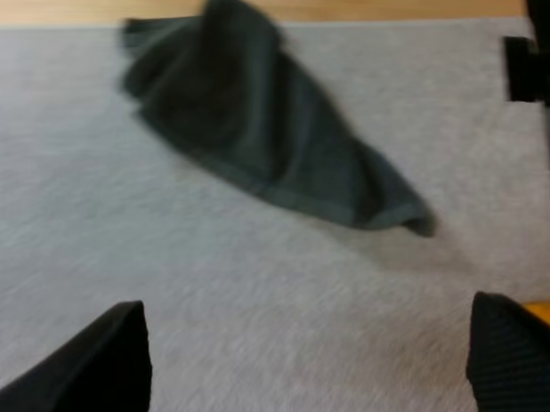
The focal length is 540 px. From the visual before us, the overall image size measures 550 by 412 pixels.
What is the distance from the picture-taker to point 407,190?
15.67 inches

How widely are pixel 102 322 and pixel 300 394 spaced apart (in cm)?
28.7

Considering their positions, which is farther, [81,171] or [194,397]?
[81,171]

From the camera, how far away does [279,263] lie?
0.402m

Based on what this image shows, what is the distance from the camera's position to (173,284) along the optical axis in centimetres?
40.2

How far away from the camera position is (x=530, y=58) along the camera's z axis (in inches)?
18.68

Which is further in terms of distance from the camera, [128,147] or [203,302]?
[128,147]

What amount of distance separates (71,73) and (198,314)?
27.1 cm

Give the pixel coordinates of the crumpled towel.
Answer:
(256, 132)

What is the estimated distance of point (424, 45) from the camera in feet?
1.609

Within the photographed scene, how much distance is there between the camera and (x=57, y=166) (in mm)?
462

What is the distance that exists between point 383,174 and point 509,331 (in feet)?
1.043

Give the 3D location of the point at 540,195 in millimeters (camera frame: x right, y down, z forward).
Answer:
(201, -8, 412)

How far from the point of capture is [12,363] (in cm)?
38.5

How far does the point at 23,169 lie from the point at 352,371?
1.040 ft

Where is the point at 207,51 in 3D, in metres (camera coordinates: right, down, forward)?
(-0.053, -0.123, 0.433)

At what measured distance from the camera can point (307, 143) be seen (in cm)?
42.1

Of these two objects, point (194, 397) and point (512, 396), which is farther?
point (194, 397)
